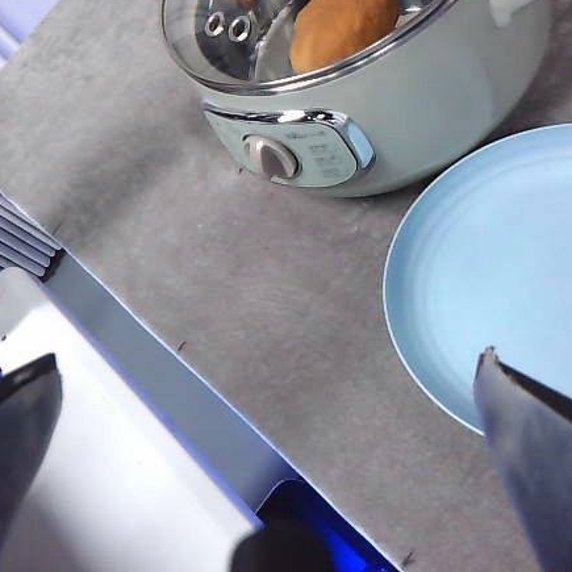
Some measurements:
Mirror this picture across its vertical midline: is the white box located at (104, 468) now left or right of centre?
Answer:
right
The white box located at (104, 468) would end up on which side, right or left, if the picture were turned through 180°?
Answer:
right
